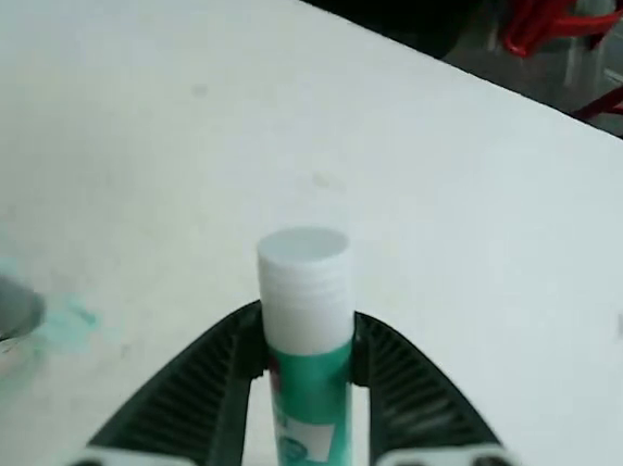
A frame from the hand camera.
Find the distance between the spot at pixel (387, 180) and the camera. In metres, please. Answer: 0.387 metres
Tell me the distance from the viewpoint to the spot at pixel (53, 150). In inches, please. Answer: 13.5 inches
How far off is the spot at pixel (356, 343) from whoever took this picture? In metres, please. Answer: 0.128 metres
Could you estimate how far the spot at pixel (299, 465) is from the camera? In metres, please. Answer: 0.135 metres
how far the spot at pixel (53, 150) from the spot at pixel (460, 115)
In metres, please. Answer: 0.315 metres
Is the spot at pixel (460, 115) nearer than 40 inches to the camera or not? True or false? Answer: true
